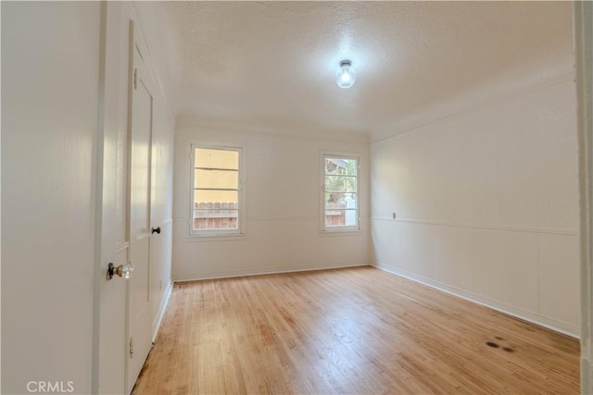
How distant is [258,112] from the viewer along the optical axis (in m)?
3.72

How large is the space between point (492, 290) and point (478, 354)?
4.24 ft

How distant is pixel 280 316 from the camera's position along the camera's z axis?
2.66m

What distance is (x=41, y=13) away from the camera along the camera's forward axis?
0.58 metres

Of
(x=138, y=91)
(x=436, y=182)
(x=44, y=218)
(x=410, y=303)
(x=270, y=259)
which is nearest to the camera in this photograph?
(x=44, y=218)

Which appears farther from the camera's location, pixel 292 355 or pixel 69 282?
pixel 292 355

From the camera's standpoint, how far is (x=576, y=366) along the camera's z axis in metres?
1.86

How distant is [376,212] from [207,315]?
136 inches

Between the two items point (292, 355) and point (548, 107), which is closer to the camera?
point (292, 355)

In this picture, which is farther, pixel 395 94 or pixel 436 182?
pixel 436 182

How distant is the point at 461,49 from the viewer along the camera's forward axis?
2.15 metres

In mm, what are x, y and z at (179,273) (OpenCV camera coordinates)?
(-1755, 1138, 3816)

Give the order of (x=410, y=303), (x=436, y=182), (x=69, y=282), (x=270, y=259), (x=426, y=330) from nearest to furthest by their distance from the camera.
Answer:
(x=69, y=282) < (x=426, y=330) < (x=410, y=303) < (x=436, y=182) < (x=270, y=259)

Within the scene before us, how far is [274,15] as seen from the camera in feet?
5.82

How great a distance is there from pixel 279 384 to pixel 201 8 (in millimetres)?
2559

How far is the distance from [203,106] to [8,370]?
3.51 meters

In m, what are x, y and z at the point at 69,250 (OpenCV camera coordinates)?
(-0.63, 0.15, 0.71)

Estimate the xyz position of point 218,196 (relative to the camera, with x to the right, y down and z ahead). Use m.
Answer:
(-1.27, -0.02, 4.13)

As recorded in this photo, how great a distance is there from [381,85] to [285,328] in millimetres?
2742

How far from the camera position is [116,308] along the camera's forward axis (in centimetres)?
115

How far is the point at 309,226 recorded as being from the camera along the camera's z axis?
4629 millimetres

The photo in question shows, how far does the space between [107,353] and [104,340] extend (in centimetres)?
11

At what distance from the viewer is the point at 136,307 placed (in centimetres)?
163
